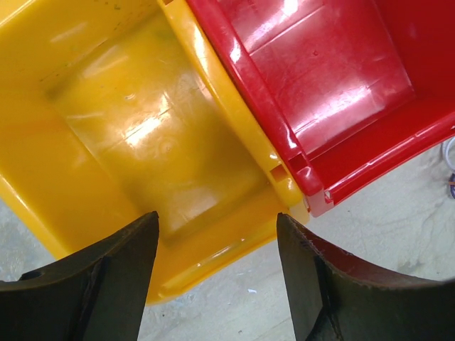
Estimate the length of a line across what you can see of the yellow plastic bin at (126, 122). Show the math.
Physical size ≈ 11.5 cm
Edges: (6, 201), (223, 69)
Apparent size = √((223 − 6)² + (201 − 69)²) = 254 px
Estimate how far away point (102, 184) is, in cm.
18.7
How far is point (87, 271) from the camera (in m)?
0.075
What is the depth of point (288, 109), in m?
0.196
